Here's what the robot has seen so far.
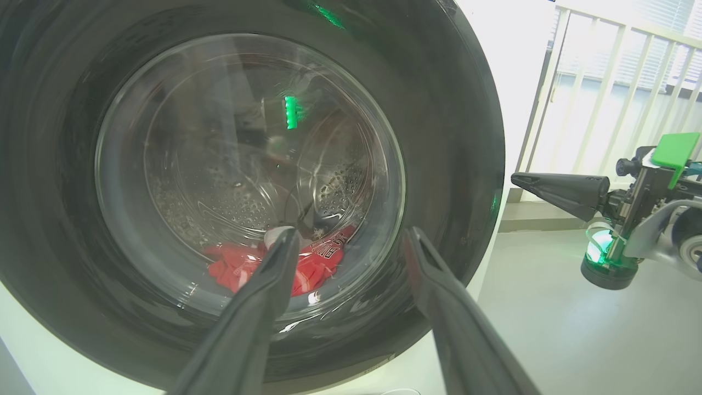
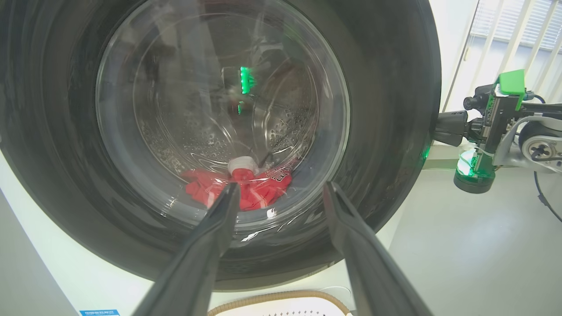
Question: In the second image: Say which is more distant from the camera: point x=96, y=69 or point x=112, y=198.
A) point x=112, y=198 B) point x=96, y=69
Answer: A) point x=112, y=198

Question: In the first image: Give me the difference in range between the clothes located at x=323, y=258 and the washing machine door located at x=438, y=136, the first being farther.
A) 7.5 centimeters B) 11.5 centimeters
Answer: B) 11.5 centimeters

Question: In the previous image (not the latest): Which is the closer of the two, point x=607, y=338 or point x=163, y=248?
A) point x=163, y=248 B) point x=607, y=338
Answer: A) point x=163, y=248

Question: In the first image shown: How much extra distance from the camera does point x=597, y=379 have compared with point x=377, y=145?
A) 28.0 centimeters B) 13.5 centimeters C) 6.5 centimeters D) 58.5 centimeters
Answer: A) 28.0 centimeters

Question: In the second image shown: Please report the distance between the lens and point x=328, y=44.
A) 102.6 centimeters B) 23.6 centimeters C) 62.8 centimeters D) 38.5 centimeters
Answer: B) 23.6 centimeters

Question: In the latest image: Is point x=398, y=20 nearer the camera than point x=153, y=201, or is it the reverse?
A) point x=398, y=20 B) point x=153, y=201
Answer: A) point x=398, y=20

